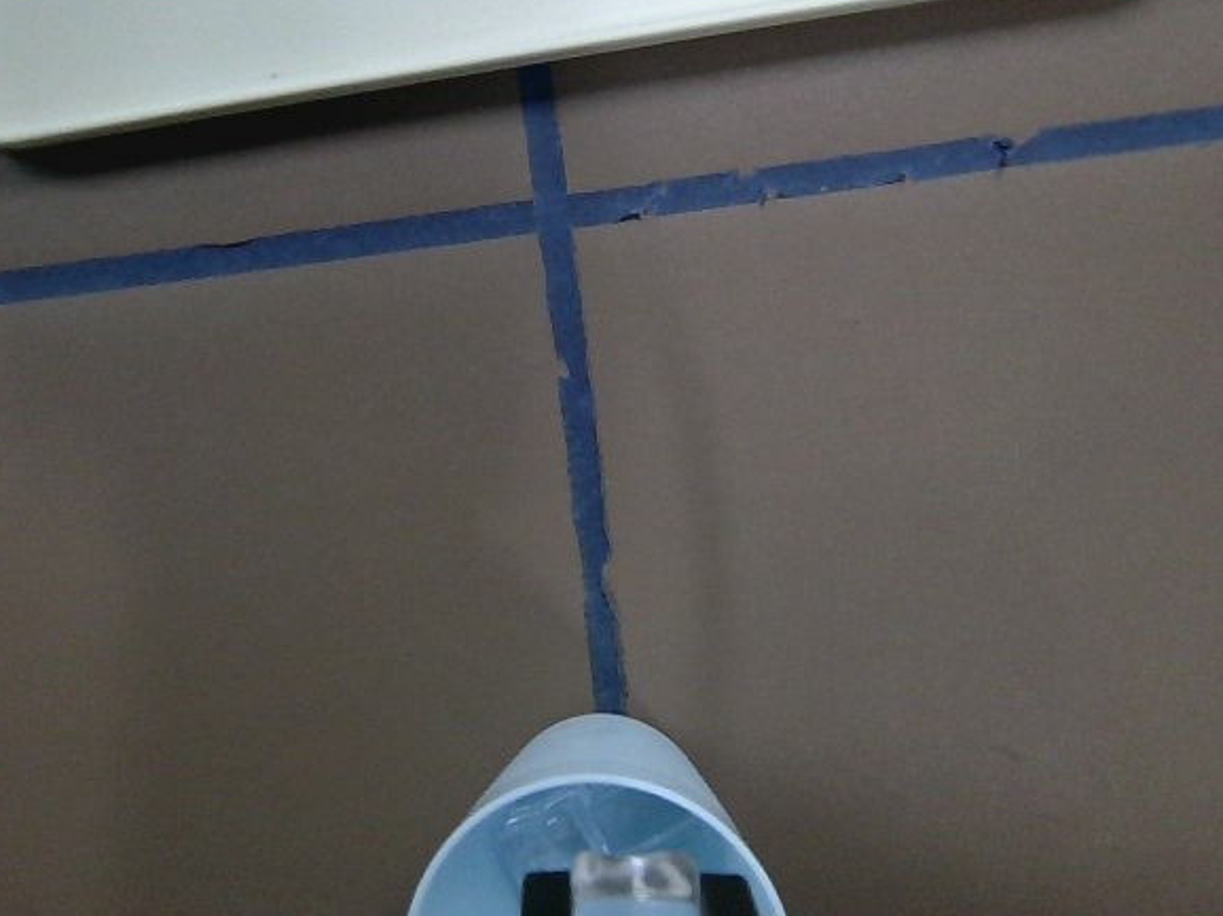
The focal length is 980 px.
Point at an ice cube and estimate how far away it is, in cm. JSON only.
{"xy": [635, 878], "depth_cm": 15.8}
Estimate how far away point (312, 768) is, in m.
0.279
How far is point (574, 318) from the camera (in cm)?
27.8
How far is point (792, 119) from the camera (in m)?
0.276
